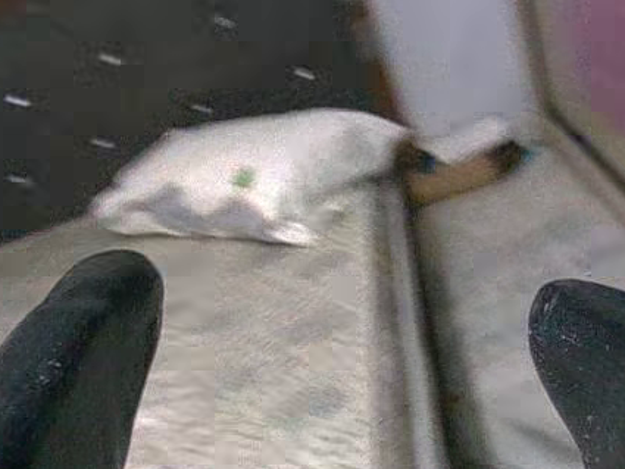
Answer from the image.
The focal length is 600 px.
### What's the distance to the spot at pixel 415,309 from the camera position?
92.9 cm

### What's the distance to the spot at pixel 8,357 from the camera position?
6.8 cm

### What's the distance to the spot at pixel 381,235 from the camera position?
101.5 cm

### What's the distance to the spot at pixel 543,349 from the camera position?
10.2 cm

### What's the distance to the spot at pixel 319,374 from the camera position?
73.0 cm

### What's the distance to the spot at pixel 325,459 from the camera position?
60.6 cm

